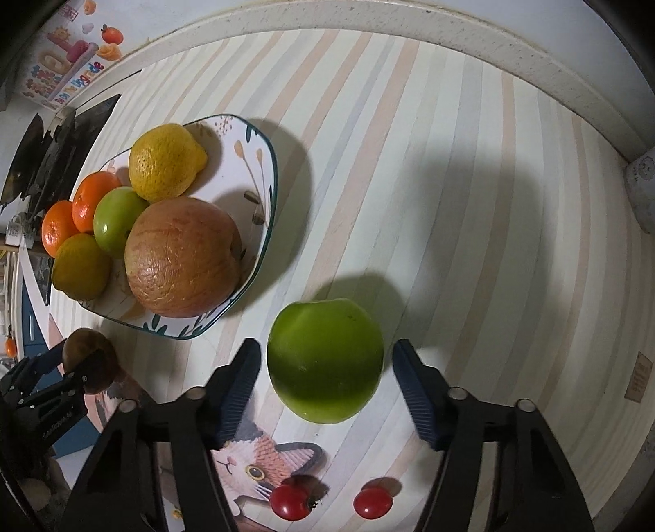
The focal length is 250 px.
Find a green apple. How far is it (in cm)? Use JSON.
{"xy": [326, 348], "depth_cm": 9.6}
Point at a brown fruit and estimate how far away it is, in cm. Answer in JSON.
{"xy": [183, 250], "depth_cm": 10.0}
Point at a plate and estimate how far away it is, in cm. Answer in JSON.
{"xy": [237, 180], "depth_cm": 15.6}
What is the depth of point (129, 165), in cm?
12.5
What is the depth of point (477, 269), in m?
0.133
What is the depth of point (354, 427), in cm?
13.9
